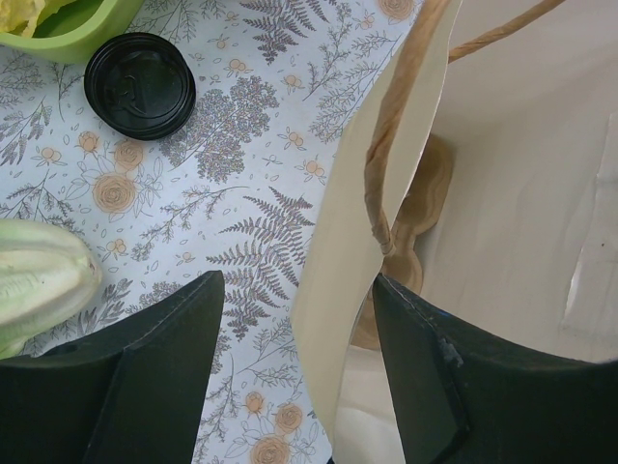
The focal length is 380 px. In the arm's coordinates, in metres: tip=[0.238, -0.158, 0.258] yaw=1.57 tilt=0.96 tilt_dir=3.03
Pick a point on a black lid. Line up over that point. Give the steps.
Black lid: pixel (138, 81)
Spot straight below the gripper: (262, 271)
Gap right in the image ≈ -0.119 m
Gap up in the image ≈ 0.175 m
Image right, in the arm's axes = (cos(yaw), sin(yaw)) = (cos(1.57), sin(1.57)) = (0.001, 1.000)
Image up, in the arm's axes = (-sin(yaw), cos(yaw)) = (-1.000, 0.001)
Move = gap right · image right + gap up · image up = -0.119 · (0.001, 1.000) + 0.175 · (-1.000, 0.001) = (-0.175, -0.119) m
New position = tip + move = (0.238, -0.158) + (-0.175, -0.119) = (0.063, -0.277) m
Length of the move = √((-0.175)² + (-0.119)²) = 0.212 m
Lined up already (within 0.02 m)? 0.212 ≥ 0.02, so no
